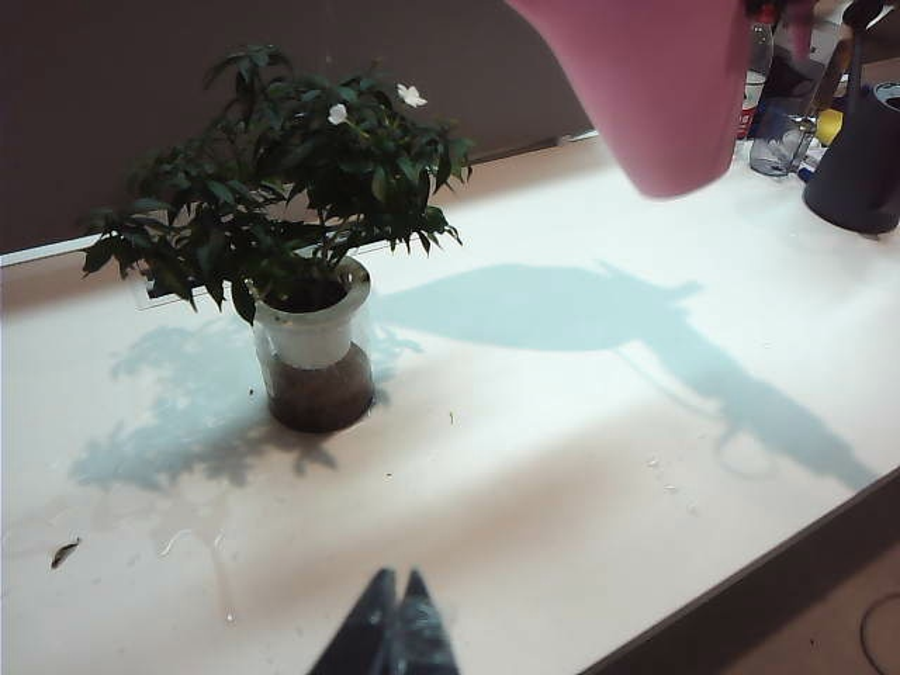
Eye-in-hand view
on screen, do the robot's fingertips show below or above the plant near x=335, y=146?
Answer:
Below
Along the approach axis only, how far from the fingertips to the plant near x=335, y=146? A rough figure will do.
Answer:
35 centimeters
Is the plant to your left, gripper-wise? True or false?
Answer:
True
